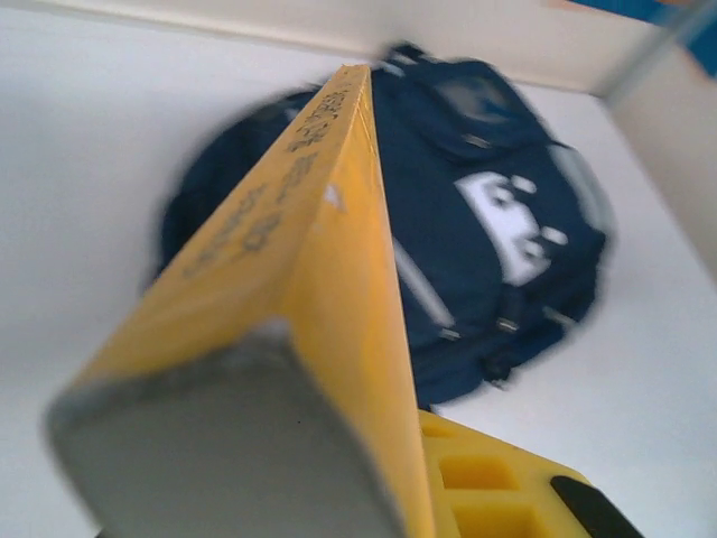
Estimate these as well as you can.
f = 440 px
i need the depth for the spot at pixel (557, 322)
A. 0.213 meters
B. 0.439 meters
B.
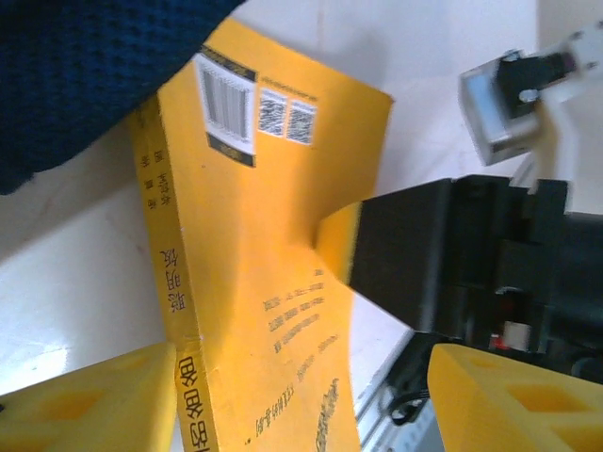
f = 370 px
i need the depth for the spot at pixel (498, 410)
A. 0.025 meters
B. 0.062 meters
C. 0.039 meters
B.
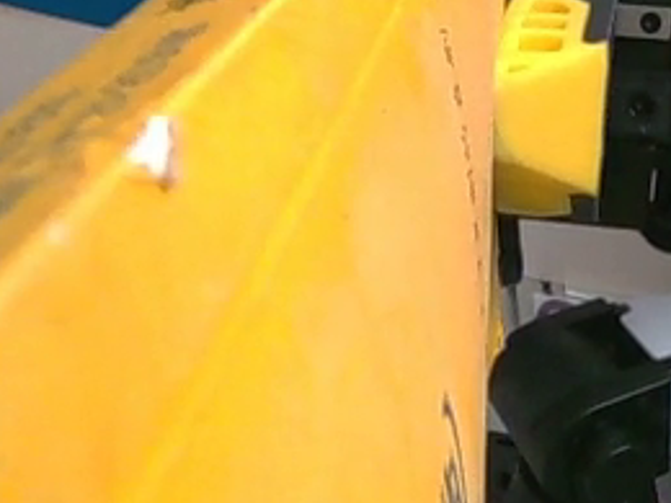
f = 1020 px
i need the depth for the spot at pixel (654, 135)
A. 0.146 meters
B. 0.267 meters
B.
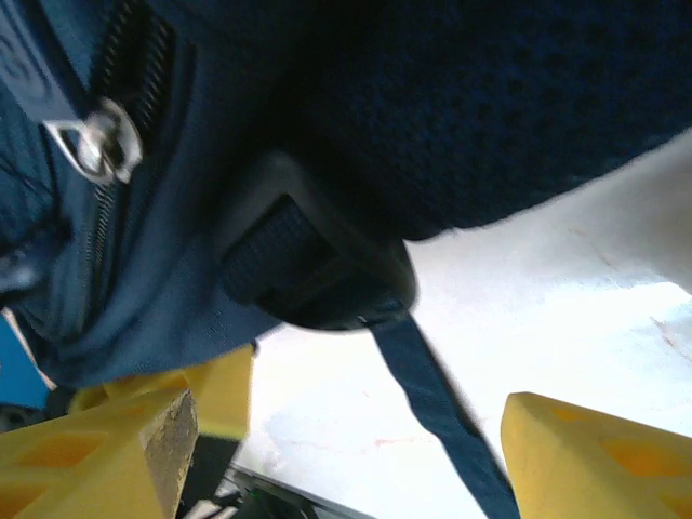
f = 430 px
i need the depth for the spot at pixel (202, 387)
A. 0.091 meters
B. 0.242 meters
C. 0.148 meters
C.
